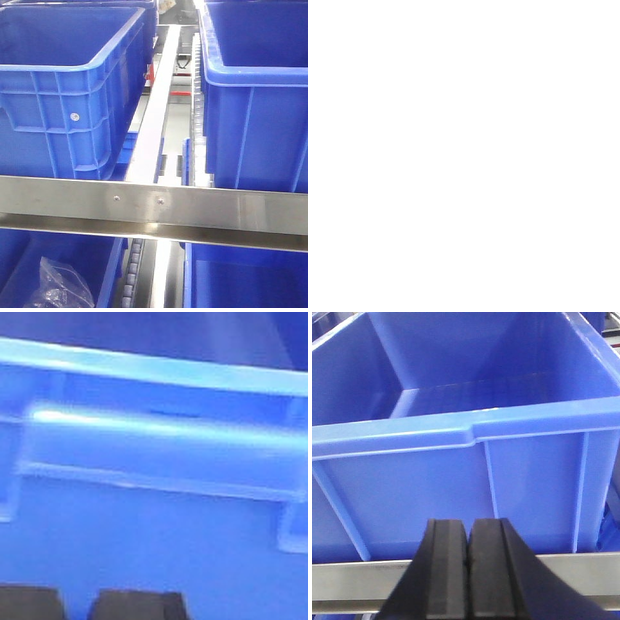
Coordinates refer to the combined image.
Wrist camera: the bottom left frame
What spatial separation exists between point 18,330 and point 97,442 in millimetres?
347

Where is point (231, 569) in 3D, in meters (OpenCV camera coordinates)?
(0.032, 0.044, 0.339)

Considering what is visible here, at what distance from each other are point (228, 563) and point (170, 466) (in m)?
0.06

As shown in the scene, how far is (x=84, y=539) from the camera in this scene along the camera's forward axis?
32.6 cm

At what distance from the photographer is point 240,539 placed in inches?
12.93

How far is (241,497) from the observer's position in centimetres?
30.4

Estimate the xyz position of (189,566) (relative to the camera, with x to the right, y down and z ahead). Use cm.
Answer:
(1.5, 4.2, 33.7)

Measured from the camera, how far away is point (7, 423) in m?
0.30

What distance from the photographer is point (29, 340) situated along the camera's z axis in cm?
59.9

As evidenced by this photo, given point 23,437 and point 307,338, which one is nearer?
point 23,437

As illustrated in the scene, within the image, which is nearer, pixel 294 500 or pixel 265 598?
pixel 294 500

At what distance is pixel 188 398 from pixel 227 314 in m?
0.40

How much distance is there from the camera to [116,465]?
0.963 ft

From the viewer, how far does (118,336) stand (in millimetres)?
622

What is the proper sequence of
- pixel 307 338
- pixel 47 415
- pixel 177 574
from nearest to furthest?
pixel 47 415, pixel 177 574, pixel 307 338

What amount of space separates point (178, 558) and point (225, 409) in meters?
0.07

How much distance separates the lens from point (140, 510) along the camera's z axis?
317mm
